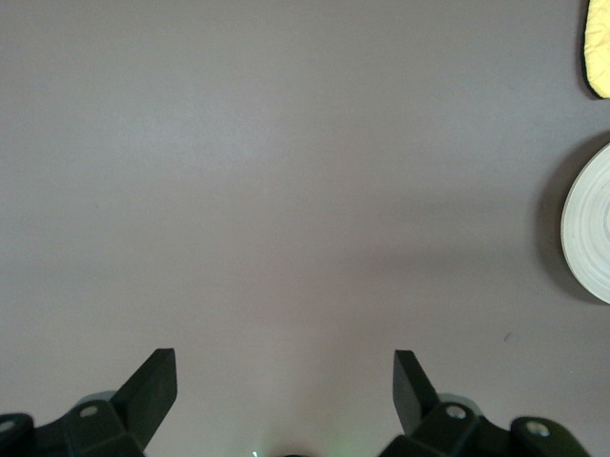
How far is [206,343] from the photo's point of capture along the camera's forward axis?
2.189 ft

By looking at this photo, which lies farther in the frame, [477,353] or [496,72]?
[477,353]

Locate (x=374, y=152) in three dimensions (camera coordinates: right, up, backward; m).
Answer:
(0.107, 0.129, -0.597)

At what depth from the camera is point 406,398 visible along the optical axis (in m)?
0.13

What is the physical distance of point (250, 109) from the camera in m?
0.59

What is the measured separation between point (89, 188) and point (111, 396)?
1.971ft

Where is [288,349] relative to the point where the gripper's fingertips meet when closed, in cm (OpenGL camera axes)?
(-2.5, -14.9, -50.1)

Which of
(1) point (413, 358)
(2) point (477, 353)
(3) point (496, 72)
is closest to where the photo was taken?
(1) point (413, 358)

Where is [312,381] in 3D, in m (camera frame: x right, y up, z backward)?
(0.008, -0.273, -0.676)

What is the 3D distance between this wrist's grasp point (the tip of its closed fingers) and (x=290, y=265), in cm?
47.2

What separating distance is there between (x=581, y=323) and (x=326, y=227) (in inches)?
19.00

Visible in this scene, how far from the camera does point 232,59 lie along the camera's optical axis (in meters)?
0.57

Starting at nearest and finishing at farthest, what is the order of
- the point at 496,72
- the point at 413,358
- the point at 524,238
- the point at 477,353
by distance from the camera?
the point at 413,358 < the point at 496,72 < the point at 524,238 < the point at 477,353

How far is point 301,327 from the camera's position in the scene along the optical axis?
2.156 ft

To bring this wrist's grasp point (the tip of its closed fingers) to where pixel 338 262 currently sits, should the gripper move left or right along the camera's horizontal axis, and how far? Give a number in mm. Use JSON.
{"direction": "right", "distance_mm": 63}

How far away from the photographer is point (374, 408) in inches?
26.94

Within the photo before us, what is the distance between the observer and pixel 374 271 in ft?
2.08

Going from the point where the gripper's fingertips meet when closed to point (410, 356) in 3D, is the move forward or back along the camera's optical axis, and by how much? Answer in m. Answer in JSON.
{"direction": "back", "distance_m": 0.020}

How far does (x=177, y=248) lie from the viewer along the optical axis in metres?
0.63

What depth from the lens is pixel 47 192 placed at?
2.041 ft

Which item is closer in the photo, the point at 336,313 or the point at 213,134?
the point at 213,134

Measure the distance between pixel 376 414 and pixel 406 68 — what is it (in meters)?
0.61

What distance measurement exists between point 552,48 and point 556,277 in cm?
37.1

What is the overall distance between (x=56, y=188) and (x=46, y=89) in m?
0.16

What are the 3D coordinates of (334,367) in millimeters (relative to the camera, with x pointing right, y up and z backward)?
(47, -246, -670)

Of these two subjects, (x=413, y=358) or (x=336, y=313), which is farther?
(x=336, y=313)

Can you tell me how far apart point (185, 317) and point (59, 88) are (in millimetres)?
431
